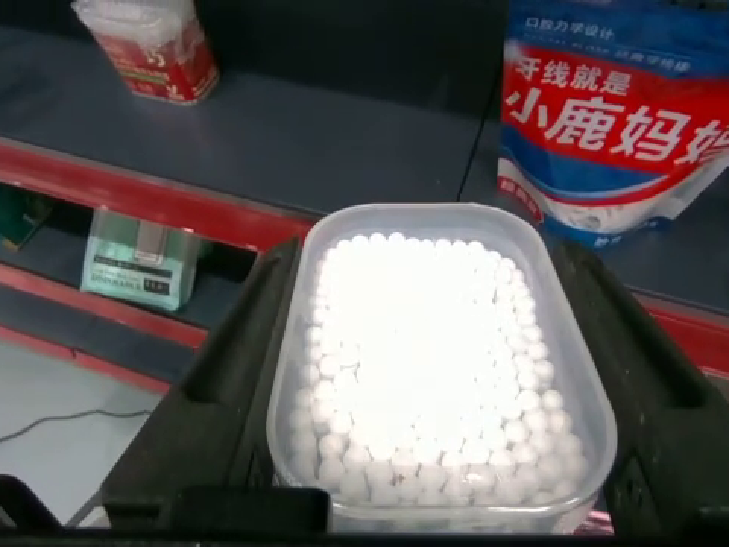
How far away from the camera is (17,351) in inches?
53.88

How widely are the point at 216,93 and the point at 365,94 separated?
0.133 metres

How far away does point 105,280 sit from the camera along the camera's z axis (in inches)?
32.93

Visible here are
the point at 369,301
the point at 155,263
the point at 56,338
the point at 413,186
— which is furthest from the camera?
the point at 56,338

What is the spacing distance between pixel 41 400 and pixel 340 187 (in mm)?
1287

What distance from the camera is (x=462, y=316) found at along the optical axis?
0.107 meters

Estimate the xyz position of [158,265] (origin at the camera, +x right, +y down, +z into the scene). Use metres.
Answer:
(-0.329, -0.013, 0.812)

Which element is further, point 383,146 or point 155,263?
point 155,263

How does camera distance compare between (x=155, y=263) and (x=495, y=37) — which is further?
(x=155, y=263)

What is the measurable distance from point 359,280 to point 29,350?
155.8 centimetres

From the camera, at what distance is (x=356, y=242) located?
11.7 cm

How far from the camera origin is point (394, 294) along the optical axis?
0.109m

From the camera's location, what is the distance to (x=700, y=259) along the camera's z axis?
319mm

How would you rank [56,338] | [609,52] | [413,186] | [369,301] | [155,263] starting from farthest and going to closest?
[56,338]
[155,263]
[413,186]
[609,52]
[369,301]

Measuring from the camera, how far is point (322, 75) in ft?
1.464

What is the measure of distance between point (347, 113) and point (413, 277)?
0.335 metres

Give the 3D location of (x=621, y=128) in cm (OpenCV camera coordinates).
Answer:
(14.3, -8.0, 26.9)

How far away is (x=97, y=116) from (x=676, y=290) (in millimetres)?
480

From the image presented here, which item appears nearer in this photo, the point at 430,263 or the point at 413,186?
the point at 430,263

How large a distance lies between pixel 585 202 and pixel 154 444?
29.6 centimetres

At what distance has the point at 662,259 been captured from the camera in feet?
1.055

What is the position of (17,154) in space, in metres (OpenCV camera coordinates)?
(-0.308, -0.106, 0.453)

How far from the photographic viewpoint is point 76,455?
1233mm
